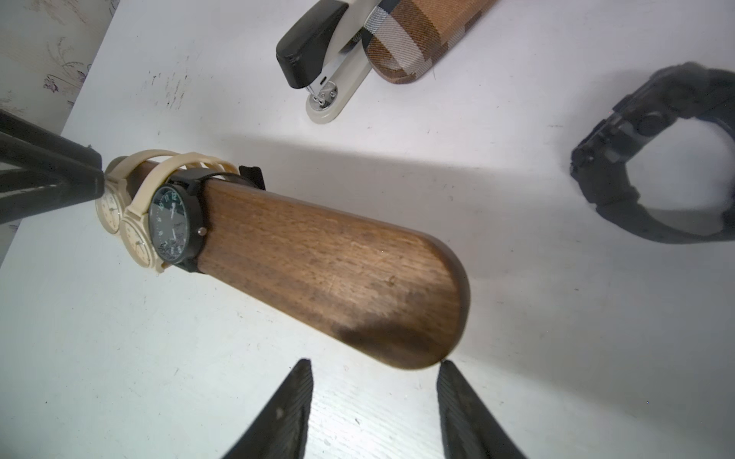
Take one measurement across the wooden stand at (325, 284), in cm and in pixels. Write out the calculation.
True size ≈ 4.7 cm
Opposite edges: (314, 327), (346, 213)
Size in the image = √((346 - 314)² + (327 - 213)²) = 118 px
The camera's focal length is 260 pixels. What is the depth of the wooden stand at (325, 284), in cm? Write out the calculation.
Distance from the camera = focal length × true size / size in the image = 260 × 4.7 / 118 = 10.4 cm
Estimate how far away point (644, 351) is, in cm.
13.0
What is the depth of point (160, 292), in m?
0.262
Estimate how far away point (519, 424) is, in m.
0.140
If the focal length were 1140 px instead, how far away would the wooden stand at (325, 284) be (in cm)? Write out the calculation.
Distance from the camera = focal length × true size / size in the image = 1140 × 4.7 / 118 = 45.4 cm
